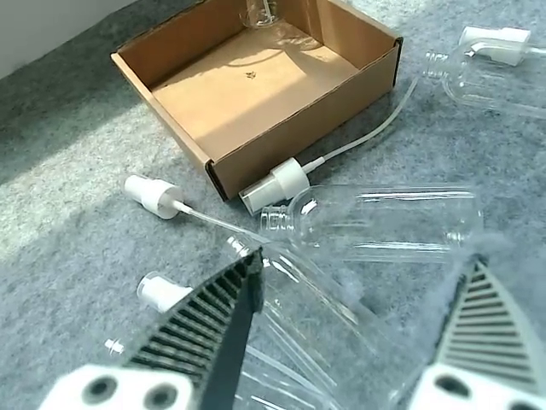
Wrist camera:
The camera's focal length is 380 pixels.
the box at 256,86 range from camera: 30.9 centimetres
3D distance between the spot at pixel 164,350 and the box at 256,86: 25.4 centimetres
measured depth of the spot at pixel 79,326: 22.9 centimetres
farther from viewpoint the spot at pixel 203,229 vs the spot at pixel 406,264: the spot at pixel 203,229
